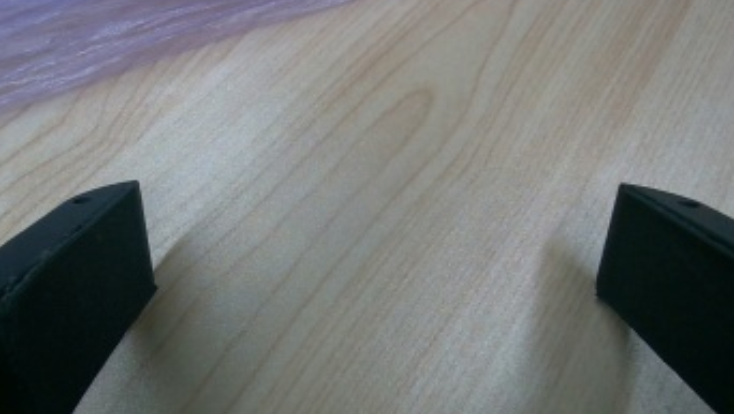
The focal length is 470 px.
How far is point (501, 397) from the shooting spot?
0.09 meters

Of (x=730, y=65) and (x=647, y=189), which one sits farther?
(x=730, y=65)

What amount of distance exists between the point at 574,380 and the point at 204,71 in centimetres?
11.0

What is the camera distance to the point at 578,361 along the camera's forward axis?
0.315 feet

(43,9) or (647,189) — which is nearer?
(647,189)

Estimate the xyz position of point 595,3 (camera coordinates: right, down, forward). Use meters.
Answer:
(0.065, -0.059, 0.136)

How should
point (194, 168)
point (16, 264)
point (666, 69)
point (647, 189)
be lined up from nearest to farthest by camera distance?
point (16, 264)
point (647, 189)
point (194, 168)
point (666, 69)

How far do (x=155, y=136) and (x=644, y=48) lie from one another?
0.13 meters

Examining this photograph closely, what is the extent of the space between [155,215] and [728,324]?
0.341 ft

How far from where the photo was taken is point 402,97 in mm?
119

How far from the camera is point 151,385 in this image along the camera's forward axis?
88mm

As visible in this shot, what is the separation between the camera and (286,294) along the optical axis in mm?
97

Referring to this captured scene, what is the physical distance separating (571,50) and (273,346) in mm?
108

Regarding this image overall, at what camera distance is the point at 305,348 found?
9.3 cm

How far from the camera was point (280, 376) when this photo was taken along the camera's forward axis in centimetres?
9.1

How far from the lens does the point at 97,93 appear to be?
11.3 cm

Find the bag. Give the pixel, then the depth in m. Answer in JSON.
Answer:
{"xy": [95, 24], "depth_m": 0.122}

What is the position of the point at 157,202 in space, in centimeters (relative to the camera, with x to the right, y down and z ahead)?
(-4.8, -0.1, 10.3)
